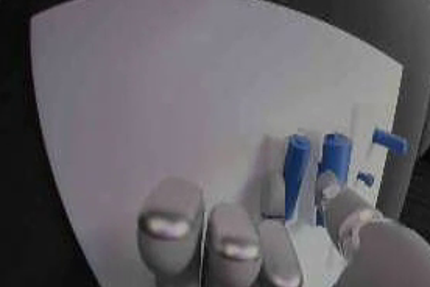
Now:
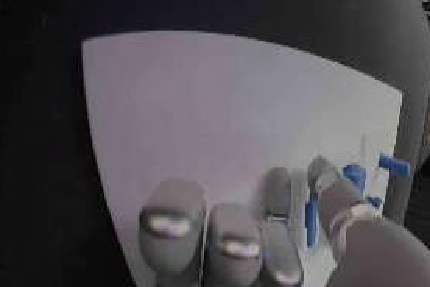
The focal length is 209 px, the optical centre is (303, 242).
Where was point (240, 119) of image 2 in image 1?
[209, 76]
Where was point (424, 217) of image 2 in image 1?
[424, 205]
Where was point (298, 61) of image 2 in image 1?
[279, 17]
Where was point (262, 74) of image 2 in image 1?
[235, 28]
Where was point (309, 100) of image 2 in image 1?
[291, 60]
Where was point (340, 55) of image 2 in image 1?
[330, 16]
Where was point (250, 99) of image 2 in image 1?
[220, 54]
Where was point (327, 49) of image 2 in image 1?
[315, 8]
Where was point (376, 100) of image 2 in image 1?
[372, 70]
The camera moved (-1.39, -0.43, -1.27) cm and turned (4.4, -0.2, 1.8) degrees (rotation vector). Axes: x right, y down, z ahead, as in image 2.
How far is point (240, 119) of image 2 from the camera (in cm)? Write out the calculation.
Same point in image 1: (209, 76)
Lens distortion: too large to triangulate
Depth: about 10.0 cm
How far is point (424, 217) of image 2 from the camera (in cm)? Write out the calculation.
Same point in image 1: (424, 205)
Lens distortion: too large to triangulate
Depth: about 165.5 cm
